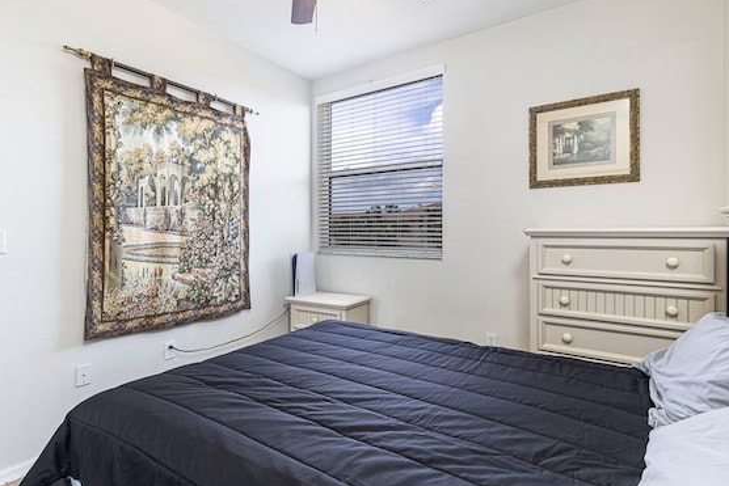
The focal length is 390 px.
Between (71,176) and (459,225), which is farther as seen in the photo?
(459,225)

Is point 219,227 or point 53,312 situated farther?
point 219,227

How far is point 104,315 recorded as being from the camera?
2.16 m

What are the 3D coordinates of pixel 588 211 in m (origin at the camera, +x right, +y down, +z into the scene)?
(1.40, -0.20, 2.46)

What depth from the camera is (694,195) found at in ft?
7.18

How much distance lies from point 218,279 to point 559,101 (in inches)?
103

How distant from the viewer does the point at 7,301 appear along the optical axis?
1813 millimetres

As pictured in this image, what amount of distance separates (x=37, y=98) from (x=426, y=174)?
97.7 inches

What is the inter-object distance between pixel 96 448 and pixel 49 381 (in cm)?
114

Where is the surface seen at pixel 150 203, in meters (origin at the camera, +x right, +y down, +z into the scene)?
(-1.32, -0.24, 2.33)

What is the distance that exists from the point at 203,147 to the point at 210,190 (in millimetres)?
302

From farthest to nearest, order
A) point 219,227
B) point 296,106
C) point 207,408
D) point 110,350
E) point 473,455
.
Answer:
point 296,106 > point 219,227 > point 110,350 > point 207,408 > point 473,455

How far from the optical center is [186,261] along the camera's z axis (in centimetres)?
257

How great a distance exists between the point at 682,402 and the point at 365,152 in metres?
2.78

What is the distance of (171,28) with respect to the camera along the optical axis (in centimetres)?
246

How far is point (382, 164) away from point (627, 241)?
1.91 metres

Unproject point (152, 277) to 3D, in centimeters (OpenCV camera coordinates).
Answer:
(-132, 21, 237)

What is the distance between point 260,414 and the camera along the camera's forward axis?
3.77 ft

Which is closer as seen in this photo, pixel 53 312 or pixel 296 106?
pixel 53 312

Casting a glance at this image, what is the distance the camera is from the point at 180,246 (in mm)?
2528

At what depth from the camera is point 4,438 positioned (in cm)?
182

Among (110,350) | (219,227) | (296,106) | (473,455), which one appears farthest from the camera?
(296,106)

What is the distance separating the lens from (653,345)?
197 centimetres
